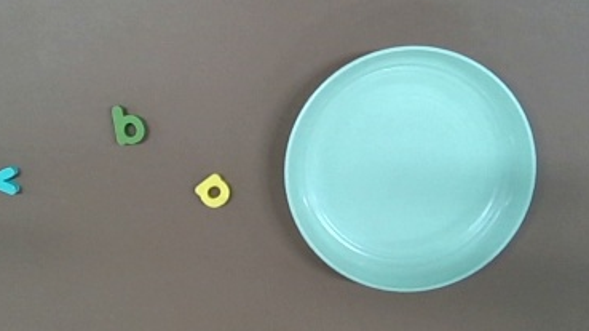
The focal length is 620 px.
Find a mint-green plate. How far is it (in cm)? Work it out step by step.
Pixel: (411, 157)
Opposite edges: (286, 168), (535, 168)
Apparent span = 535 - 286 = 249 px
Real span: about 19.8 cm
Depth = focal length * real span / apparent span = 620 * 19.8 / 249 = 49.3 cm
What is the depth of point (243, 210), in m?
0.525
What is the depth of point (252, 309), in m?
0.540
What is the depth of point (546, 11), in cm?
48.7
